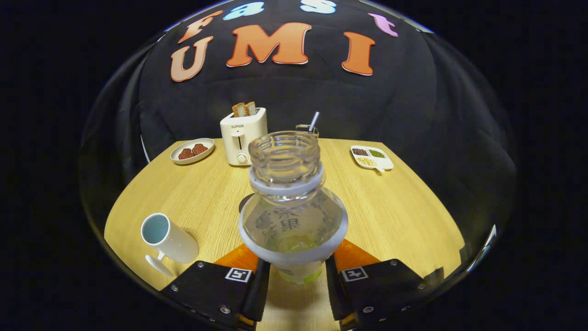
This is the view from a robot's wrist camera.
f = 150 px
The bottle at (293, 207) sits 2.9 inches from the camera.
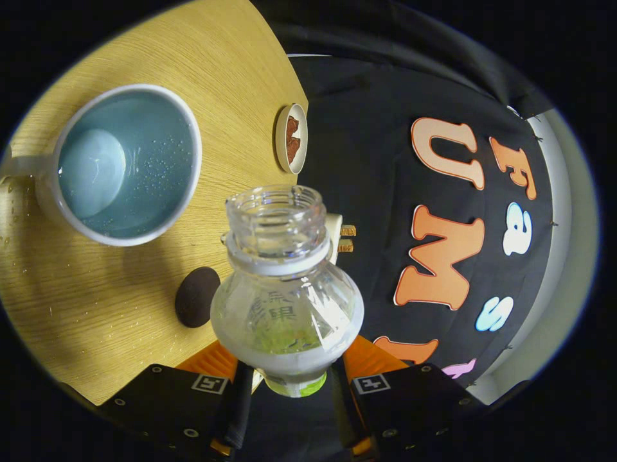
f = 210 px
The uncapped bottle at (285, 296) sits 2.9 inches from the camera.
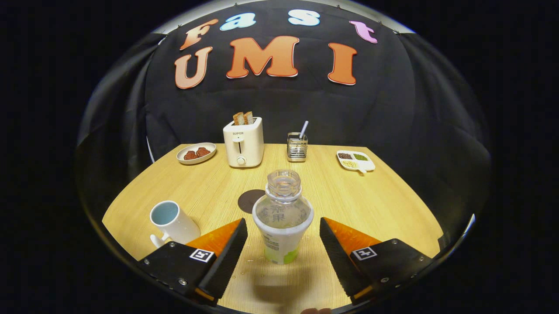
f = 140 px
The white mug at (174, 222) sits 6.4 inches from the camera.
